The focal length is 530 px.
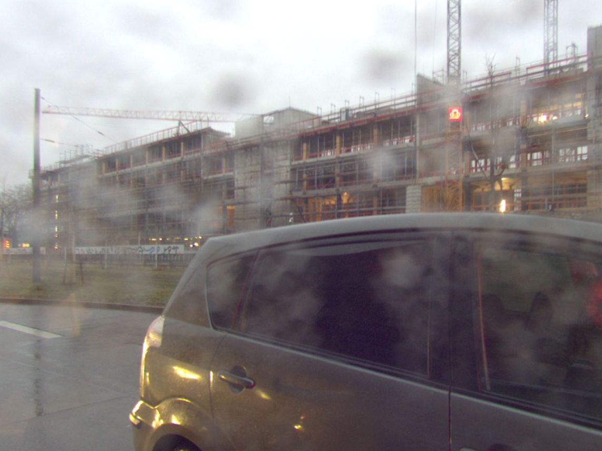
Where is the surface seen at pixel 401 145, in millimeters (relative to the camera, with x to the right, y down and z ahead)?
(10580, -8156, 54954)

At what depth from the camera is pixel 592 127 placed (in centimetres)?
3940

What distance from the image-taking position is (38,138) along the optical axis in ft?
92.8

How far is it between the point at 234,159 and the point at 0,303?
64007mm

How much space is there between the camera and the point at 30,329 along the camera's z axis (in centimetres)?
1019

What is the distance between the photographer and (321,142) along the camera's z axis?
65914mm

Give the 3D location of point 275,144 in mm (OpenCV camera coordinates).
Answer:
(-3059, -9924, 67694)

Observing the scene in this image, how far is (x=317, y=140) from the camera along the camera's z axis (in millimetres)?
65067

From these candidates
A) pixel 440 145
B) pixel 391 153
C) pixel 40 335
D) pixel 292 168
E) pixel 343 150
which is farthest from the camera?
pixel 292 168

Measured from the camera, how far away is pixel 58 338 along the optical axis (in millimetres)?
9040

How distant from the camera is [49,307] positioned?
46.0 ft

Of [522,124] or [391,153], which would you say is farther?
[391,153]

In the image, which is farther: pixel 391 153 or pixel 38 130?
pixel 391 153

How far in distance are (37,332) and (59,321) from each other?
4.14ft

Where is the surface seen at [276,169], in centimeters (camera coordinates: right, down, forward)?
(-298, -692, 6820)

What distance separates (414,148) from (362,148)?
6.82 metres

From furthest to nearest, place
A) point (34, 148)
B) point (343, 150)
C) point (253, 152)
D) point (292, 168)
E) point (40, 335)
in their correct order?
point (253, 152), point (292, 168), point (343, 150), point (34, 148), point (40, 335)

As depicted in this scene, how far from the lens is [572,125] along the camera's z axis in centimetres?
4226

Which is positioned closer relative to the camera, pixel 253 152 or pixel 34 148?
pixel 34 148

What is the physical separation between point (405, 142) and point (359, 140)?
575 cm

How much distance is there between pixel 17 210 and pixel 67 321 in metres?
24.1

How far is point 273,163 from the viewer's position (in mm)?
68819

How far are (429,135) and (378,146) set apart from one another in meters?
6.48
